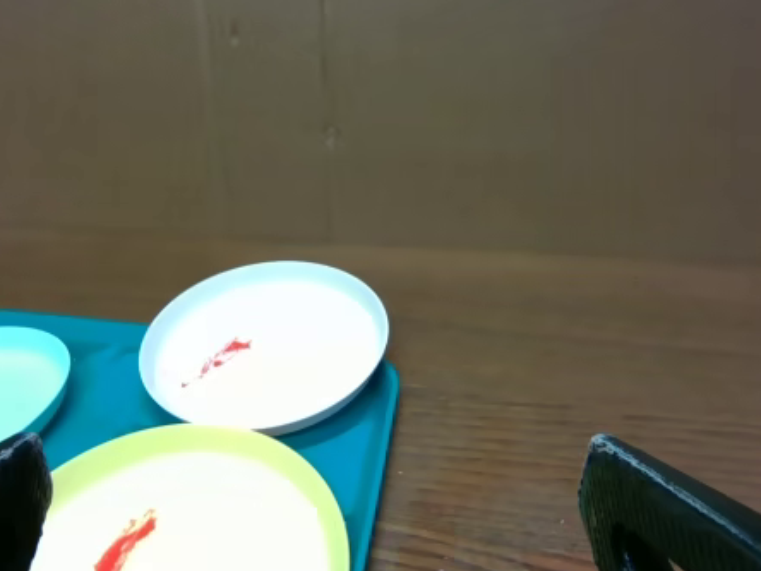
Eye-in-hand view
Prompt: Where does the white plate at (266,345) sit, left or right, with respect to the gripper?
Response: Left

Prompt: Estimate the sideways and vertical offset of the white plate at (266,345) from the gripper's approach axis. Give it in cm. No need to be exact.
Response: Left by 4 centimetres / down by 17 centimetres

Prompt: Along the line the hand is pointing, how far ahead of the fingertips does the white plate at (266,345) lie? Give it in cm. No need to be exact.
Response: 30 centimetres

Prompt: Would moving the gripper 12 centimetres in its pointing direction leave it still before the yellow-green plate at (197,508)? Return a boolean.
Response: True

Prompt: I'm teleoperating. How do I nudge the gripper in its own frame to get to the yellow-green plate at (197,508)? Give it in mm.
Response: Left by 64 millimetres / down by 180 millimetres / forward by 152 millimetres

